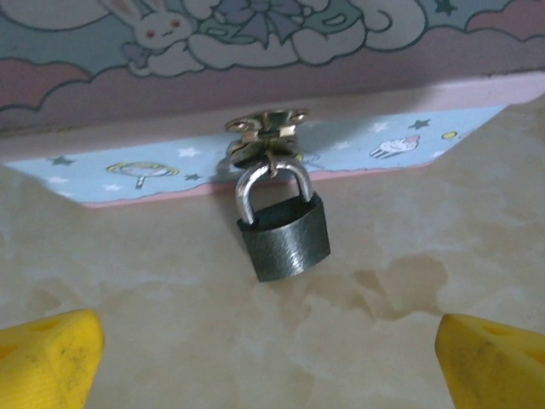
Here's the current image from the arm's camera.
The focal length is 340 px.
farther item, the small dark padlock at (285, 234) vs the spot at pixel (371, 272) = The spot at pixel (371, 272).
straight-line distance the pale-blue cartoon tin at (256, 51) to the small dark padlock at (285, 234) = 0.061 meters.
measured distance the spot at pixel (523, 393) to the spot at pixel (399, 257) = 0.082 meters.
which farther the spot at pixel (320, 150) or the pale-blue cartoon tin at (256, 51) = The spot at pixel (320, 150).
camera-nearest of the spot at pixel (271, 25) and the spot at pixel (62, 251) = The spot at pixel (271, 25).
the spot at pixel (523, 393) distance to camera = 0.063 meters.
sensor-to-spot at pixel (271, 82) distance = 0.078 meters.
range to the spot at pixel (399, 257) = 0.143 meters.
